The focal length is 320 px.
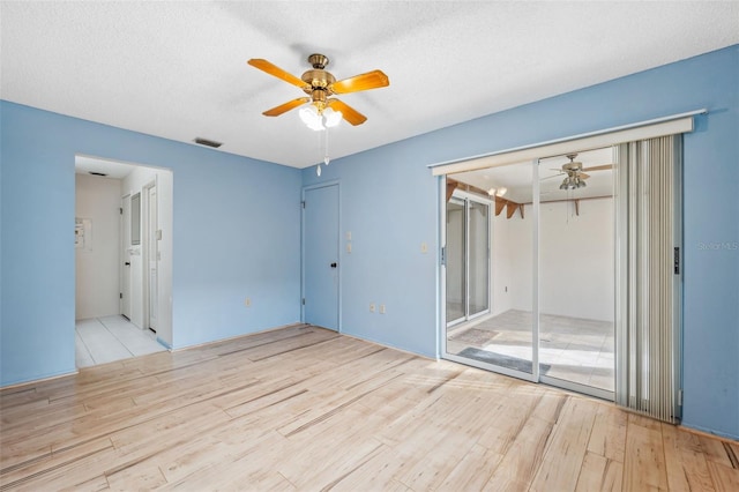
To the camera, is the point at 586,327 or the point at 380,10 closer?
the point at 380,10

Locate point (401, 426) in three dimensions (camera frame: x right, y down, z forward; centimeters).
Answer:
(22, 128, 224)

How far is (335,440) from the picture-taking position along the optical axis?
2078mm

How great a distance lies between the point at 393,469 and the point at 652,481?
54.8 inches

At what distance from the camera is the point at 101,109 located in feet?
9.62

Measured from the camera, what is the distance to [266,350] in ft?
12.6

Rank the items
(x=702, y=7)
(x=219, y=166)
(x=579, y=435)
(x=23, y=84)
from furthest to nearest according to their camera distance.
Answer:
1. (x=219, y=166)
2. (x=23, y=84)
3. (x=579, y=435)
4. (x=702, y=7)

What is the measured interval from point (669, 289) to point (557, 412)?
1.20 metres

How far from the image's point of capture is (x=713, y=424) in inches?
82.2

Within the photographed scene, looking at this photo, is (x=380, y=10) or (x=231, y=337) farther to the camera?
(x=231, y=337)

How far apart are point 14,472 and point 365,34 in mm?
3232

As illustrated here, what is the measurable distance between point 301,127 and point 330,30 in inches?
63.9

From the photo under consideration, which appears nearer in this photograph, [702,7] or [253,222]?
[702,7]

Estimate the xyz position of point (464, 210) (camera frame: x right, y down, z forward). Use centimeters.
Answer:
(121, -45, 403)

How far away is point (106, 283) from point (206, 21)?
5.68m

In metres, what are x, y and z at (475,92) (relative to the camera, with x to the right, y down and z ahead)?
(0.89, -1.29, 2.66)

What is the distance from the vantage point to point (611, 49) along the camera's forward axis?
206 centimetres

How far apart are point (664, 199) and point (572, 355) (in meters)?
1.63

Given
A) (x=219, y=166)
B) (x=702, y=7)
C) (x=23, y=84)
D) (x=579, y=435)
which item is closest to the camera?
(x=702, y=7)

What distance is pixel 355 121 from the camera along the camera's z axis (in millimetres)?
2502

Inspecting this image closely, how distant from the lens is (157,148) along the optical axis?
3.68 metres

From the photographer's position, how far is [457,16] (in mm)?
1771

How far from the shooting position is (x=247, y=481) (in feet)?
5.64
